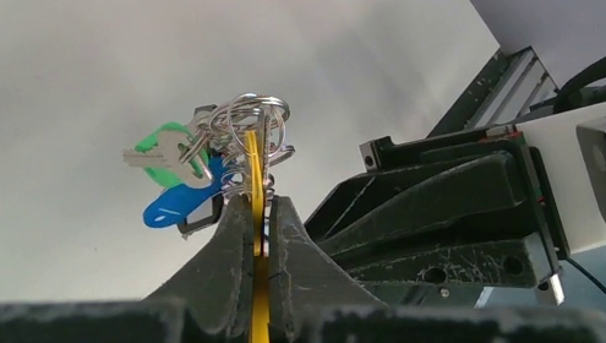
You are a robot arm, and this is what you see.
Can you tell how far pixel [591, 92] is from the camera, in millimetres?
277 mm

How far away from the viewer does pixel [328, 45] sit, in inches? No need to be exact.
22 in

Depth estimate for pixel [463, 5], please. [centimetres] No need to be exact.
74 cm

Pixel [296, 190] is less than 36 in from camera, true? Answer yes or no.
yes

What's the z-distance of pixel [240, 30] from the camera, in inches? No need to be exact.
19 in

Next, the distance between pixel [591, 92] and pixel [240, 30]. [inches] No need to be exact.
12 in

